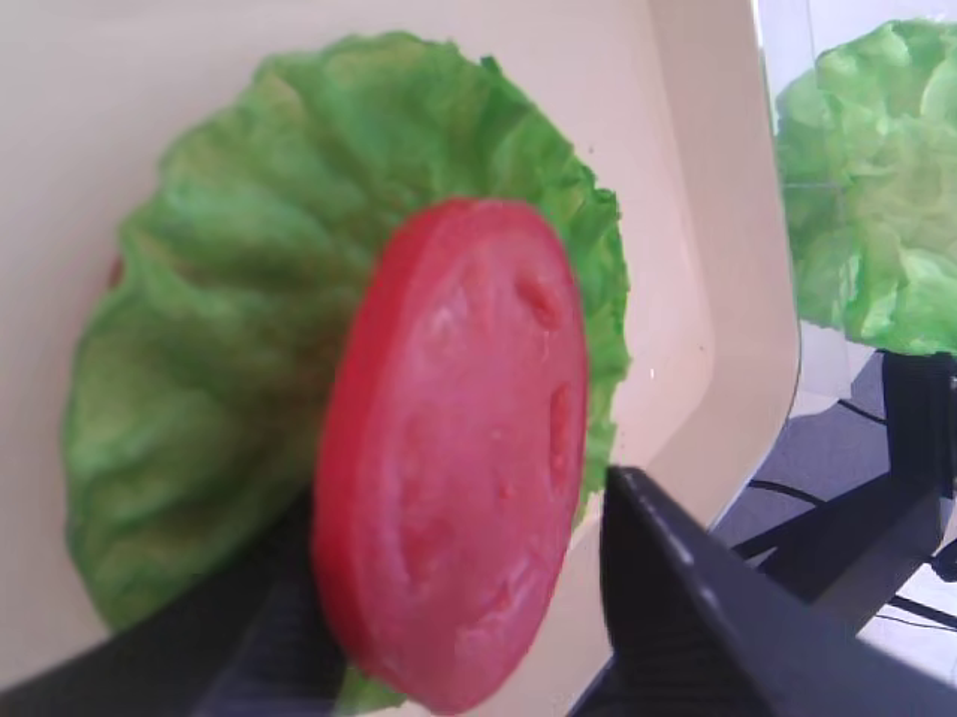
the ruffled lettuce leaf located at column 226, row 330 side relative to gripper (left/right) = left
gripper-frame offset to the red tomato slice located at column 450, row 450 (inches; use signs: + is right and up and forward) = [+0, +1, -1]
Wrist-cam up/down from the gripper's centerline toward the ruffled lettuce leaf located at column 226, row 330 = up
